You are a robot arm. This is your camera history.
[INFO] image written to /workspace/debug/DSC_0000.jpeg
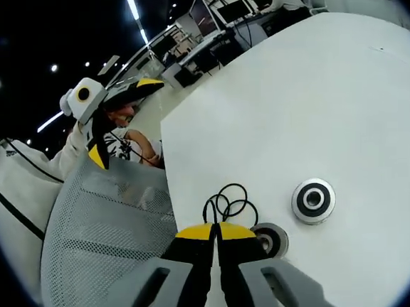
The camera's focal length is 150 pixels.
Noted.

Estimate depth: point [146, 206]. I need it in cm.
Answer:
23.9 cm.
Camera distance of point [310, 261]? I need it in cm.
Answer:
7.8 cm.
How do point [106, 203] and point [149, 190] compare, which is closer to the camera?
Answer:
Point [106, 203].
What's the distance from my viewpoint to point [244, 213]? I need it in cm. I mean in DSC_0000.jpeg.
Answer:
15.2 cm.
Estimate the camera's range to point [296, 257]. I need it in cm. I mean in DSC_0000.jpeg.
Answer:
9.0 cm.
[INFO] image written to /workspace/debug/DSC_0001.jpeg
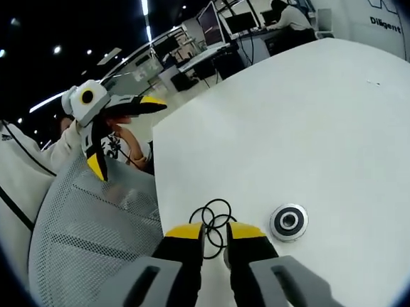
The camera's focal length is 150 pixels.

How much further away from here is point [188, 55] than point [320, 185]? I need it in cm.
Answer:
368.4 cm.
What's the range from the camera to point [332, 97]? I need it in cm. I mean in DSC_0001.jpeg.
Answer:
21.2 cm.
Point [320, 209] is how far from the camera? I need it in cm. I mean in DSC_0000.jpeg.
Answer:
8.9 cm.
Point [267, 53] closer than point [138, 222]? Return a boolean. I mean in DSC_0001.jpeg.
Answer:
False
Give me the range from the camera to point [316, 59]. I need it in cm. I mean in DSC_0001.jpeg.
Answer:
34.8 cm.
